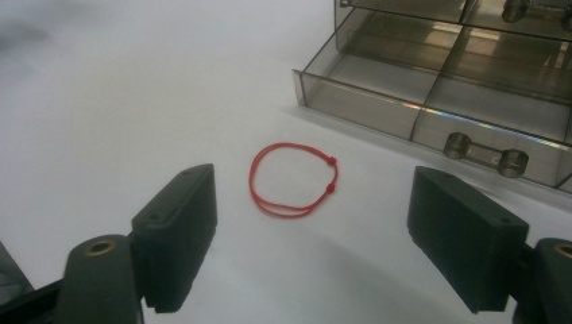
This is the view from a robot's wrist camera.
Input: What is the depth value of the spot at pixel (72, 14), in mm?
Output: About 352 millimetres.
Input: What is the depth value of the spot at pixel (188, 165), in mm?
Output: About 190 millimetres.
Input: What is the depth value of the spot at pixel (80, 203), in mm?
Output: About 185 millimetres.
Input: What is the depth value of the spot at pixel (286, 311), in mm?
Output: About 133 millimetres.
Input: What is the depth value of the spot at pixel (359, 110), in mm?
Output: About 177 millimetres.
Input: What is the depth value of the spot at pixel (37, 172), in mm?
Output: About 206 millimetres.
